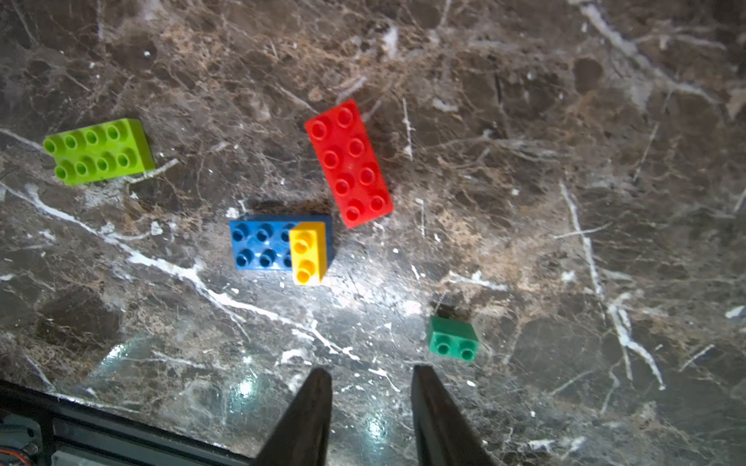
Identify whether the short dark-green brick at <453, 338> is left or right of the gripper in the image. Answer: In this image, the short dark-green brick at <453, 338> sits on the gripper's right.
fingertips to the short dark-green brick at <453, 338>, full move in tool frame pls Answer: The fingertips will meet the short dark-green brick at <453, 338> after a gripper-frame move of 2.2 inches to the right, 2.1 inches down and 2.7 inches forward.
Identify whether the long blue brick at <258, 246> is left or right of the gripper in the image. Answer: In this image, the long blue brick at <258, 246> sits on the gripper's left.
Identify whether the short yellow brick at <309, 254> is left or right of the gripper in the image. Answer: In this image, the short yellow brick at <309, 254> sits on the gripper's left.
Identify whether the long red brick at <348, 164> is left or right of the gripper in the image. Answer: In this image, the long red brick at <348, 164> sits on the gripper's left.
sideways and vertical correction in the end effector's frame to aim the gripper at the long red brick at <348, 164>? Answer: To line the gripper up with the long red brick at <348, 164> in its own frame, it should move 0.6 inches to the left and 2.1 inches up.
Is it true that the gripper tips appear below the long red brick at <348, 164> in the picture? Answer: Yes.
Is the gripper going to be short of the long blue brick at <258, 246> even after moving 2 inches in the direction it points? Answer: yes
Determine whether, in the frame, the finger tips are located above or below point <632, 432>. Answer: In the frame, the finger tips are above point <632, 432>.
